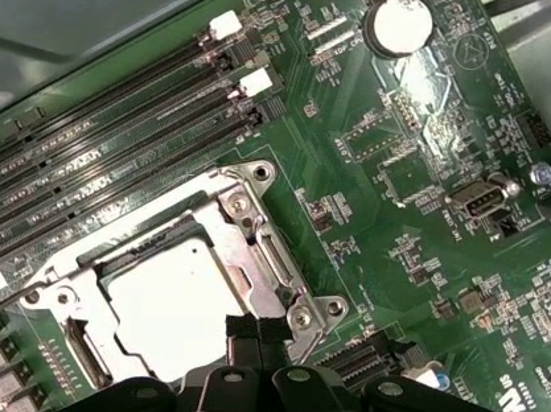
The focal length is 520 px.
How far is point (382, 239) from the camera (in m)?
0.187
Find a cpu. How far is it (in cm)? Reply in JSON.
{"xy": [167, 304], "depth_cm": 18.1}
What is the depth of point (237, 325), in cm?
14.7
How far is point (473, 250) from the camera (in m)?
0.187
